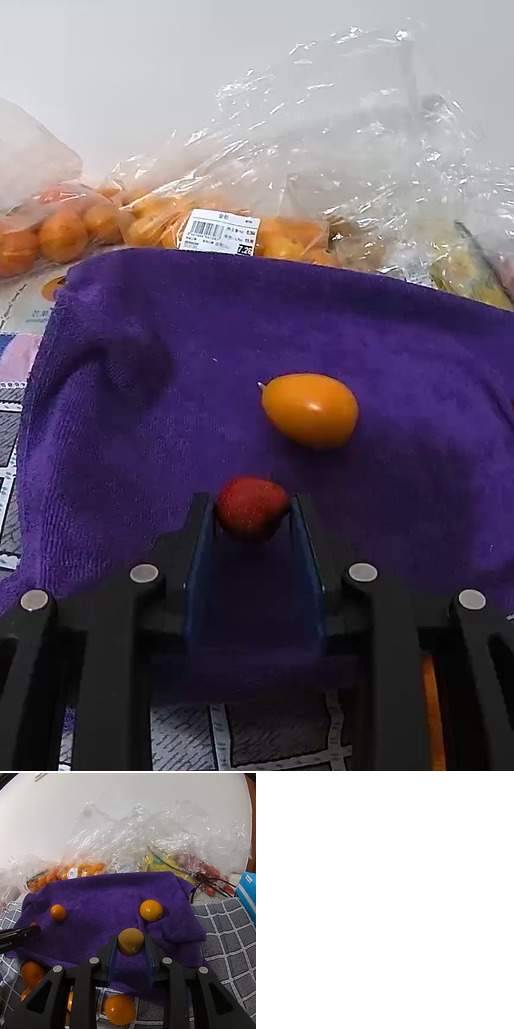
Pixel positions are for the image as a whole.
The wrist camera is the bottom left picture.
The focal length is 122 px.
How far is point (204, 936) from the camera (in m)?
0.12
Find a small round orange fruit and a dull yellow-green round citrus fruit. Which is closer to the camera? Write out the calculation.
Small round orange fruit: pixel (151, 910), depth ≈ 17.4 cm
Dull yellow-green round citrus fruit: pixel (130, 942), depth ≈ 10.6 cm
Comparison: 10.6 < 17.4
Closer to the camera: dull yellow-green round citrus fruit
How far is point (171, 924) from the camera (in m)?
0.17
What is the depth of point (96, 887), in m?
0.27
